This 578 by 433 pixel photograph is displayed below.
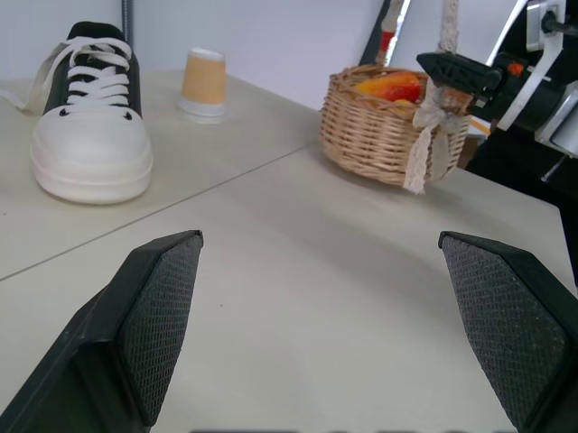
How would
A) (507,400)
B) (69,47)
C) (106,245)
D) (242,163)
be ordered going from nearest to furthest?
(507,400) → (106,245) → (69,47) → (242,163)

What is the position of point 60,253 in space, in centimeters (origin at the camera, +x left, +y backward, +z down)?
(16.1, -25.2, 2.6)

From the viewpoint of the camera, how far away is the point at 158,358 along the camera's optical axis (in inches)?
2.83

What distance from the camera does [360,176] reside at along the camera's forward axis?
0.49 meters

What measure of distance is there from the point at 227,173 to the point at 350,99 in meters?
0.17

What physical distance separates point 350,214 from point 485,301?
0.31m

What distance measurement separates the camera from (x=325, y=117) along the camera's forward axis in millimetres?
458

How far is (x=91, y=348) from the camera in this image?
0.184 ft

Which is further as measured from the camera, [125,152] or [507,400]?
[125,152]

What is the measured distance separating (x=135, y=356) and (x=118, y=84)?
0.34 m

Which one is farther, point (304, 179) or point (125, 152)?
point (304, 179)

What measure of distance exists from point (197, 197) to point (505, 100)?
0.29 m

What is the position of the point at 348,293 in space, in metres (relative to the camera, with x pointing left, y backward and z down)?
(-0.047, -0.283, 0.061)

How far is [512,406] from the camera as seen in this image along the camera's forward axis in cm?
7.1

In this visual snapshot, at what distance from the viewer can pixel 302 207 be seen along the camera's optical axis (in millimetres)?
382

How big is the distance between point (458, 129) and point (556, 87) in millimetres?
96

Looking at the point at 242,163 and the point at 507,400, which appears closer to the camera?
the point at 507,400

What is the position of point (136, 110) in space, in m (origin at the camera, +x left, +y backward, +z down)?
(0.147, -0.347, -0.104)

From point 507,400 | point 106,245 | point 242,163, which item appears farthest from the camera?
point 242,163

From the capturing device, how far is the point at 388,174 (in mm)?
422

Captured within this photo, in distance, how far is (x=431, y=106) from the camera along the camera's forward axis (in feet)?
1.20

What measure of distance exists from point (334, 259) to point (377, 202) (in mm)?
143

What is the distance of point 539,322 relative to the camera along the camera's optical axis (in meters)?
0.06
